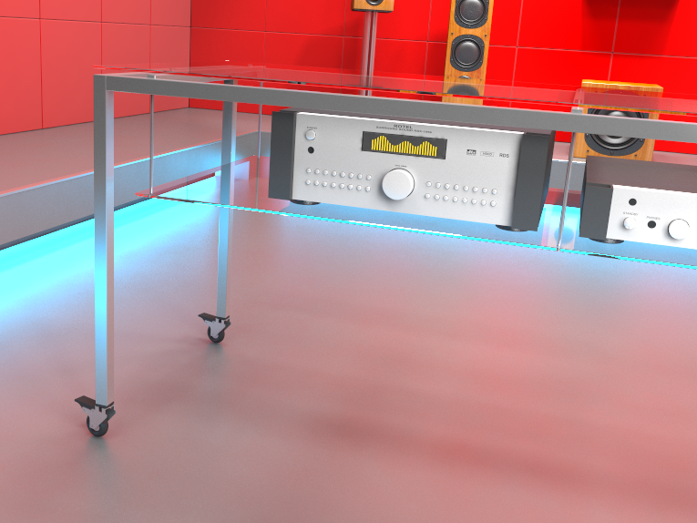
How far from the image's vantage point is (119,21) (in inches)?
165

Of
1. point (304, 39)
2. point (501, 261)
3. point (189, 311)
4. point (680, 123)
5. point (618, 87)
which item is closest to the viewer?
point (680, 123)

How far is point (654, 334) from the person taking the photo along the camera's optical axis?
7.57 ft

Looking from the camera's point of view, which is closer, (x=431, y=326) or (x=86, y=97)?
(x=431, y=326)

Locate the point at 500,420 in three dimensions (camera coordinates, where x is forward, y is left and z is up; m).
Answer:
(1.72, -0.32, -0.33)

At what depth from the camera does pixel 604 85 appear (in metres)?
3.82

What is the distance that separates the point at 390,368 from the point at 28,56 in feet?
8.22

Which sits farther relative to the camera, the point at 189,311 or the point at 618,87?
the point at 618,87

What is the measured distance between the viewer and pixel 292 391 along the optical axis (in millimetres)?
1776

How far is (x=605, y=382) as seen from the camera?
77.0 inches

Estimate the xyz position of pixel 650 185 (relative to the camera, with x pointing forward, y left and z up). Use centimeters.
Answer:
(122, -45, 11)

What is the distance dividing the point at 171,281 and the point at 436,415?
1.07 meters

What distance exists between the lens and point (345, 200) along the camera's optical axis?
1.30m

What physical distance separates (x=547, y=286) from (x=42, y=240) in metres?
1.74

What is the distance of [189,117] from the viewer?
4539mm

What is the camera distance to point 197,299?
2.31m

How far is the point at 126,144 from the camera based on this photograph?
11.2 feet

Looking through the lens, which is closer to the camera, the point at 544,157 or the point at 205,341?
the point at 544,157

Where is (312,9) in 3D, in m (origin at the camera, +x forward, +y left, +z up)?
(4.73, 0.22, 1.49)

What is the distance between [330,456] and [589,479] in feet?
1.56

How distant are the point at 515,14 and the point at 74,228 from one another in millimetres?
2717

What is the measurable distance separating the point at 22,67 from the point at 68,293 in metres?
1.68

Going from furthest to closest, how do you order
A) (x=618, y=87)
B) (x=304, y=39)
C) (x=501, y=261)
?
(x=304, y=39)
(x=618, y=87)
(x=501, y=261)
